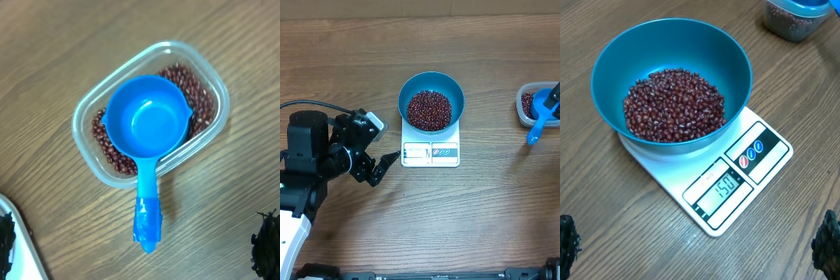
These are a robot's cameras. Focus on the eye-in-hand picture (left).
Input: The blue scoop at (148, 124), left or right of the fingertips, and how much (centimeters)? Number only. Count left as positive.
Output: -1.1
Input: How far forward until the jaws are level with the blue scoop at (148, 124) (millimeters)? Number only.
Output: 213
